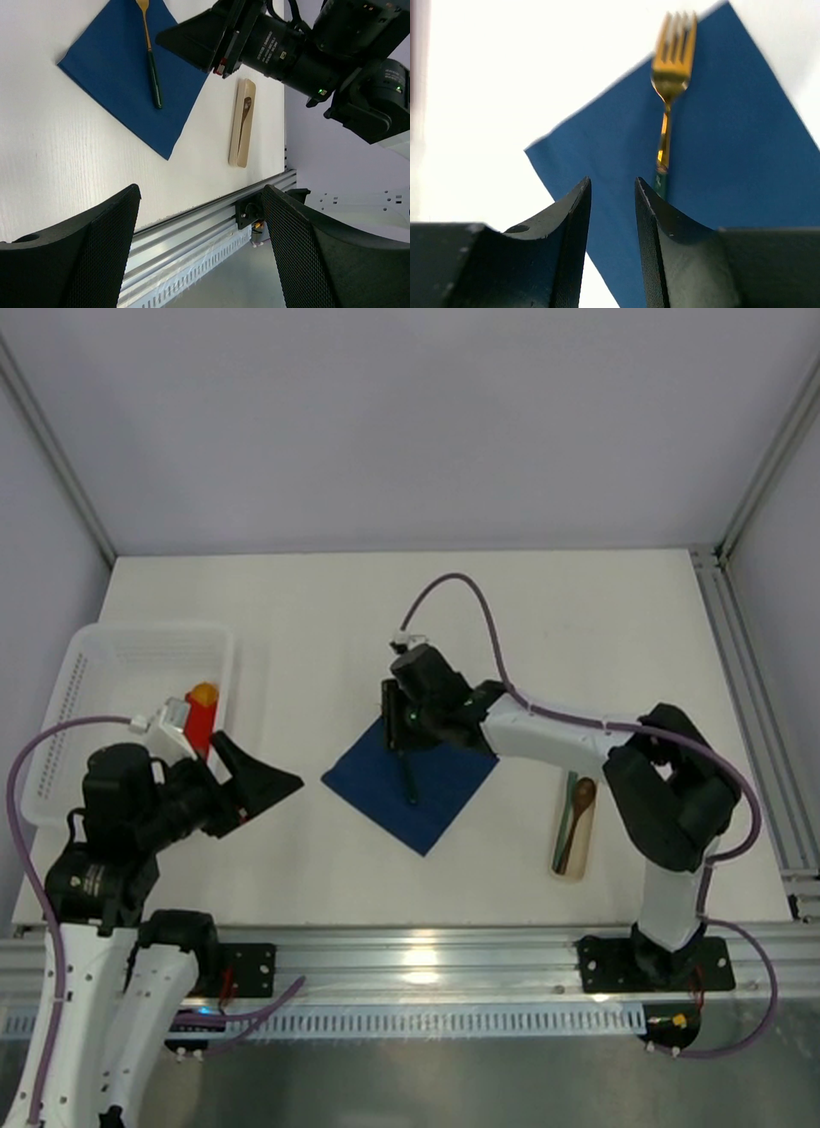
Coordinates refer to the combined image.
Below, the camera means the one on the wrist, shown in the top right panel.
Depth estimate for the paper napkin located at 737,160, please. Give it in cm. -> 17.4 cm
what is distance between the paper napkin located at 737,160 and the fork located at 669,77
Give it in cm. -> 7.5 cm
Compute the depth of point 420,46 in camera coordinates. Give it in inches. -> 10.4 in
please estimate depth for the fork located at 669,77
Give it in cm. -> 16.9 cm
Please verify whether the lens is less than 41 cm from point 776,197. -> yes
